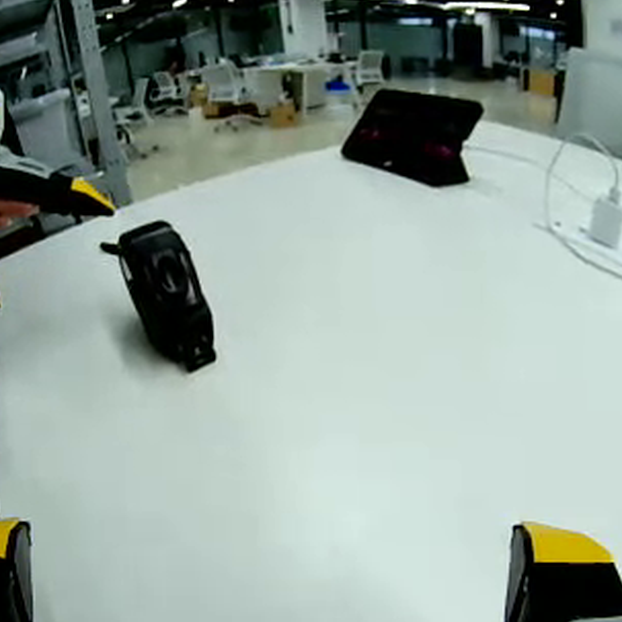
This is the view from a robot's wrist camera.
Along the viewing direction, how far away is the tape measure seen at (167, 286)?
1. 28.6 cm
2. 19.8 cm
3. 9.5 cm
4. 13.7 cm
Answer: 1.
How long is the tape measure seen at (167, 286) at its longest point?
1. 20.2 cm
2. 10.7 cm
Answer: 2.
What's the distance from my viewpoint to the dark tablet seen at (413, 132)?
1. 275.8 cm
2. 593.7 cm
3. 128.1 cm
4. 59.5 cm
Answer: 4.
